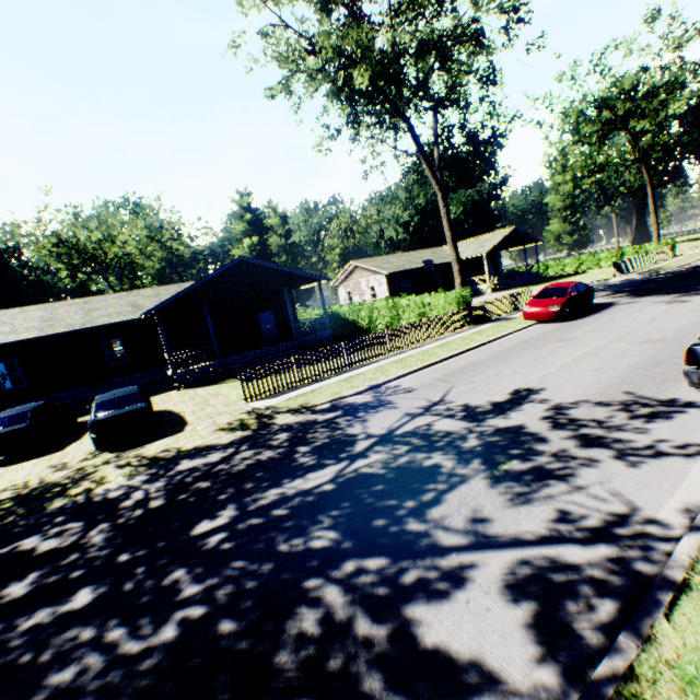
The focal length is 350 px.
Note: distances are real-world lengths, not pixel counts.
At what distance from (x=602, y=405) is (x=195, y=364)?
20.4m

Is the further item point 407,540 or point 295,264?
point 295,264

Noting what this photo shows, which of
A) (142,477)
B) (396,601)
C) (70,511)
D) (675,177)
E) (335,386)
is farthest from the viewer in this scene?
(675,177)

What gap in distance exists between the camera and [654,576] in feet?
12.1

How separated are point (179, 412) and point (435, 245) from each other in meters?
57.3

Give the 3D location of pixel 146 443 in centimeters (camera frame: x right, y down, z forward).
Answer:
(-666, 305, 1142)

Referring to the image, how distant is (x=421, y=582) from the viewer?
4.18 metres

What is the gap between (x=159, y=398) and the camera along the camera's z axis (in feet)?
60.6

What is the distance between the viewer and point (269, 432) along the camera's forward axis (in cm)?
1010

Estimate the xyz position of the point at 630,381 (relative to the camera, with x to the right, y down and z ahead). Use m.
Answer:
(6.90, 0.77, 8.61)

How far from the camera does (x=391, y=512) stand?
5.55m

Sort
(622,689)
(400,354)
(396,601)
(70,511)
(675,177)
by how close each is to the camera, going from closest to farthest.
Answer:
1. (622,689)
2. (396,601)
3. (70,511)
4. (400,354)
5. (675,177)

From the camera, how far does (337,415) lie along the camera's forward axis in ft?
34.2

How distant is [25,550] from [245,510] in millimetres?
4264

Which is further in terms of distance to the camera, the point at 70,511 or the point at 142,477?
the point at 142,477

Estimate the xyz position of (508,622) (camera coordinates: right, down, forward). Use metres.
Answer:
(1.59, 2.75, 3.53)

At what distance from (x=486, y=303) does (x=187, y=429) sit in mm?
17389

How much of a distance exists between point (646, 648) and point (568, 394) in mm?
6459

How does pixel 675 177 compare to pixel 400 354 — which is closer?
pixel 400 354

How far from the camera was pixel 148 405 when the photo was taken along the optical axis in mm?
12078

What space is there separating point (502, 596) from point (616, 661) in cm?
105

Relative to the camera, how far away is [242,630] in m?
4.03

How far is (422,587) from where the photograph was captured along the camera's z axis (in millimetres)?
4109
